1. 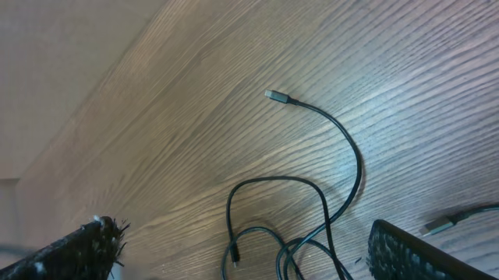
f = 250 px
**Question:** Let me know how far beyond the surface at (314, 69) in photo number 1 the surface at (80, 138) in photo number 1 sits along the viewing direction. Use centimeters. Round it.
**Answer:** 34

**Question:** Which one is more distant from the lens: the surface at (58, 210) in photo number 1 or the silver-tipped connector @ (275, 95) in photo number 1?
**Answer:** surface at (58, 210) in photo number 1

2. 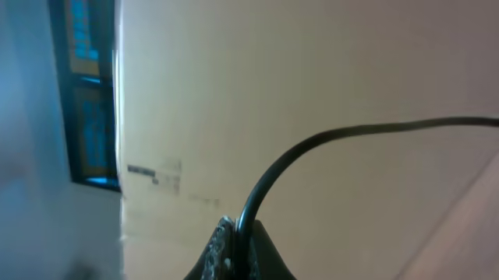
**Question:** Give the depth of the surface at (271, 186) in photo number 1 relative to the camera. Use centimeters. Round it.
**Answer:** 35

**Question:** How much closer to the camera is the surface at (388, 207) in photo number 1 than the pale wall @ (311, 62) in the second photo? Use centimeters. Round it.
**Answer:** 17

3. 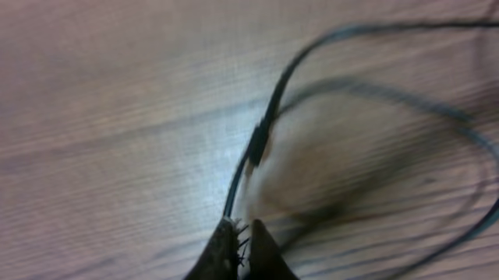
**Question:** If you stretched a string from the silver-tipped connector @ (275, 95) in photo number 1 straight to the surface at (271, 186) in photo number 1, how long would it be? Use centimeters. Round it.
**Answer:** 13

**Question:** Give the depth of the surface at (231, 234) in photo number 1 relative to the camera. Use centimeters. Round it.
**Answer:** 38

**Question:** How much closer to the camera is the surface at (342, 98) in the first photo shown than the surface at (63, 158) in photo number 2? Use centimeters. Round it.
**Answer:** 282

